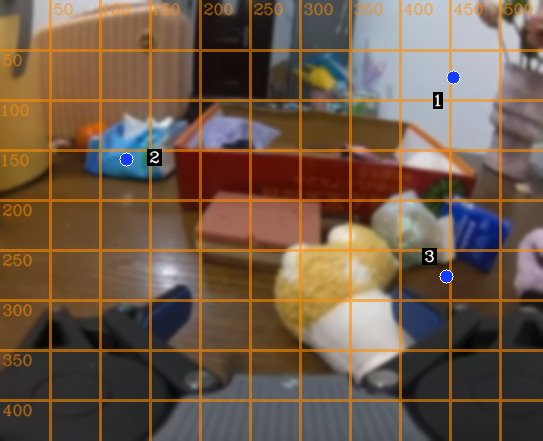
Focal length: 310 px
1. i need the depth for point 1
Approximately 105.2 cm
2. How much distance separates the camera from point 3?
Approximately 25.8 cm
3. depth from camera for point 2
Approximately 36.7 cm
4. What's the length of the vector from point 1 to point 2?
Approximately 127.2 cm
